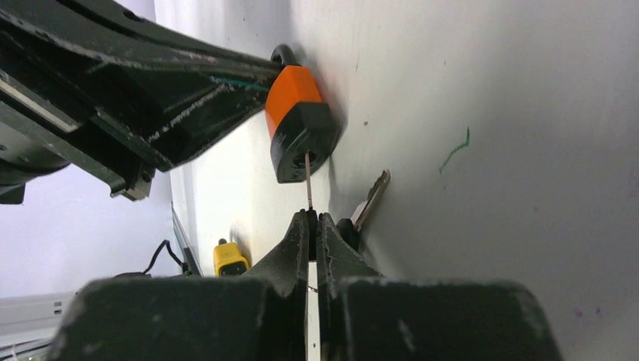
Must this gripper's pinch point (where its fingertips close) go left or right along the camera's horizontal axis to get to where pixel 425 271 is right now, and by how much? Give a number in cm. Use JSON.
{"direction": "right", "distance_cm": 4.0}

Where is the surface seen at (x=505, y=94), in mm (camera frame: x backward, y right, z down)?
(-85, 49, -23)

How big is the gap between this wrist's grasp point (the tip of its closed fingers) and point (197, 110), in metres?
0.084

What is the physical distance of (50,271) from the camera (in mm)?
732

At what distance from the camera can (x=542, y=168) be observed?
0.259 ft

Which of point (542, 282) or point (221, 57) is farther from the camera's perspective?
point (221, 57)

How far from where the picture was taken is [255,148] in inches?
9.87

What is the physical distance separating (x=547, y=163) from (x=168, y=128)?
0.161 meters

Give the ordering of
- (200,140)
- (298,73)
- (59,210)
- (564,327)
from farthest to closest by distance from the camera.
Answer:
(59,210), (200,140), (298,73), (564,327)

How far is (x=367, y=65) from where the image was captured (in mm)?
130

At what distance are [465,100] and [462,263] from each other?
0.050m

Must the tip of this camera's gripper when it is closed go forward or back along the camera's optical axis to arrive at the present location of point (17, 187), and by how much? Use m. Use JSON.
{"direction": "forward", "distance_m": 0.040}

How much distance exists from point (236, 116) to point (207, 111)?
0.050 ft

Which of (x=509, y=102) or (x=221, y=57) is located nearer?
(x=509, y=102)

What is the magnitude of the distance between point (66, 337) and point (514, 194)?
3.71 inches

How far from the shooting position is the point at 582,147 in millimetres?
72

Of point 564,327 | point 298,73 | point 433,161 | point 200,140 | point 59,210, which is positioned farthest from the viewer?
point 59,210

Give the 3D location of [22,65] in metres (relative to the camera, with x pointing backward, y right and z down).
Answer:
(-0.119, -0.108, -0.043)

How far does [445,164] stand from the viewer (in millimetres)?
103

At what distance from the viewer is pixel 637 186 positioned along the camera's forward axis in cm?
6.5

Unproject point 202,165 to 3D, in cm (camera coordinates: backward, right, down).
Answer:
(-43.4, -15.4, -2.1)

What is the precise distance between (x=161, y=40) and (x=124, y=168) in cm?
6.5

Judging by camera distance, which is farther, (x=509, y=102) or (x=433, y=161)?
(x=433, y=161)

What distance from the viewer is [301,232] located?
4.49 inches

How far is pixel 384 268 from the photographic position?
0.135 meters

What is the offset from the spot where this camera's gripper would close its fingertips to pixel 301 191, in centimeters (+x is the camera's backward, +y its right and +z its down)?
(-4.3, -0.8, -1.1)
